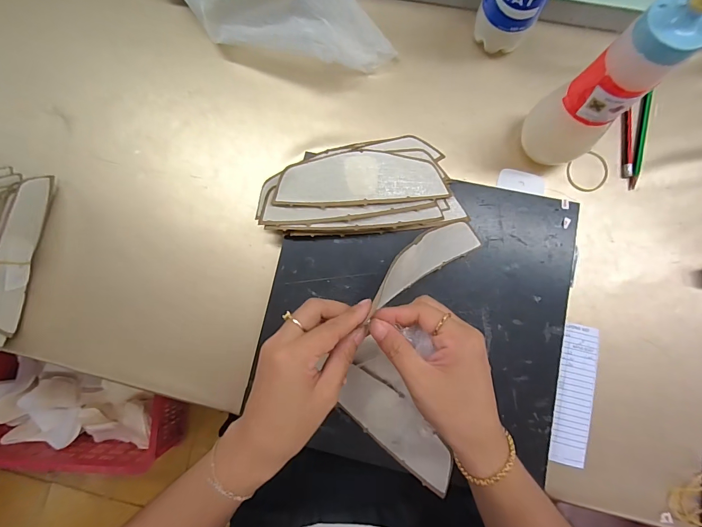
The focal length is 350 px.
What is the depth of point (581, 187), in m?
0.398
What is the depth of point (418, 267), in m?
0.324
